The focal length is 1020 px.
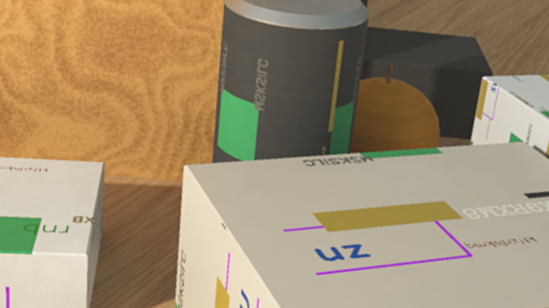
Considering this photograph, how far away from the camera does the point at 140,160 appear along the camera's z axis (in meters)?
0.550

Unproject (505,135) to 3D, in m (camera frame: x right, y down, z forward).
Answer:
(0.114, -0.009, 0.499)

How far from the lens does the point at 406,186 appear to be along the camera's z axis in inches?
16.18

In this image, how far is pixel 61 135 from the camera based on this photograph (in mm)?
544

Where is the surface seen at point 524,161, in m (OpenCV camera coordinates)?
(0.111, 0.003, 0.446)

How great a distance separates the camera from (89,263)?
0.415 metres

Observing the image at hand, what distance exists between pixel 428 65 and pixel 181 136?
0.571 ft

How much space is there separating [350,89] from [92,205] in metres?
0.125

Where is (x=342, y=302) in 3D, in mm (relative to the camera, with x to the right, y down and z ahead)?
(22, 48, 327)

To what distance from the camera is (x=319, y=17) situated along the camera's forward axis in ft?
1.427

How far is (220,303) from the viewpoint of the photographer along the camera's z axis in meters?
0.377

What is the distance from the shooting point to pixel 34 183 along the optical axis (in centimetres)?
45.5

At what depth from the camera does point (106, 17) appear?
518 mm

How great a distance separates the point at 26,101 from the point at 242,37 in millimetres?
150

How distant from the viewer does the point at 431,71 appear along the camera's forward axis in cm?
62.9
